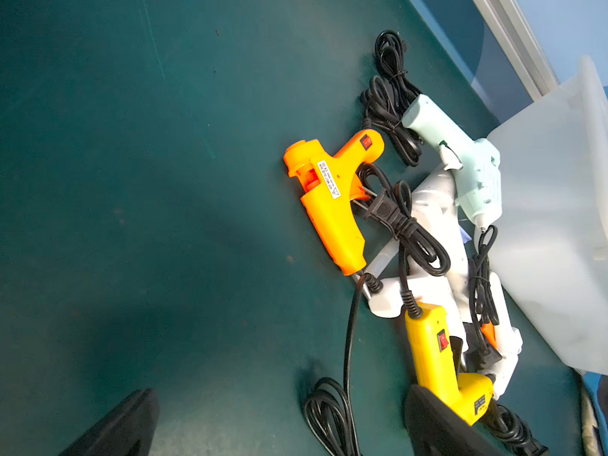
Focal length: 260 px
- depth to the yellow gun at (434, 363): 0.194 meters.
